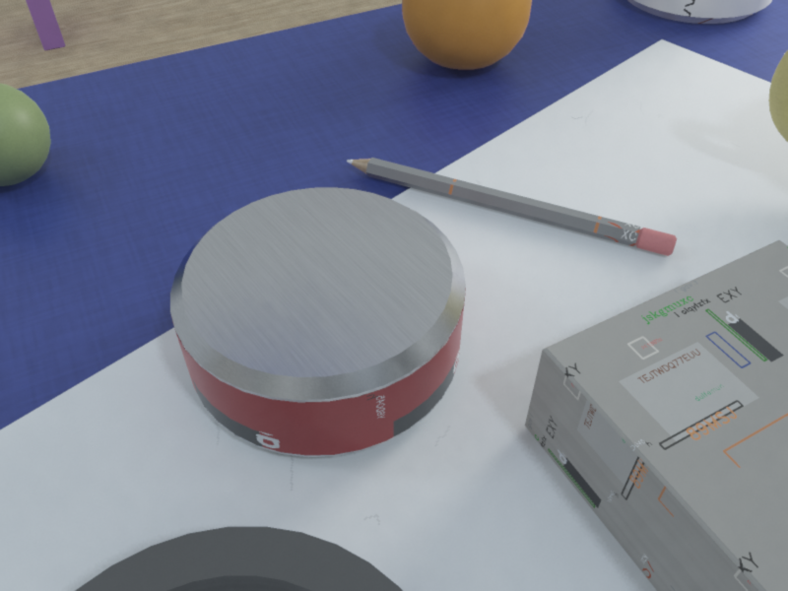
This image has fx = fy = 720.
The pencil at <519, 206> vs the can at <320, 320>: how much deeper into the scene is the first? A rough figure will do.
0.08 m
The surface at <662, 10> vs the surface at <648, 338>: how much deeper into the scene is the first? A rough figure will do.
0.20 m
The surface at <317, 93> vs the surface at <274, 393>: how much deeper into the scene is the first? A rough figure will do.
0.16 m
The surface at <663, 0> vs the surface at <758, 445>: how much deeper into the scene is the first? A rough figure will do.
0.22 m
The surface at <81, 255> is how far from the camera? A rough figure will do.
0.26 m
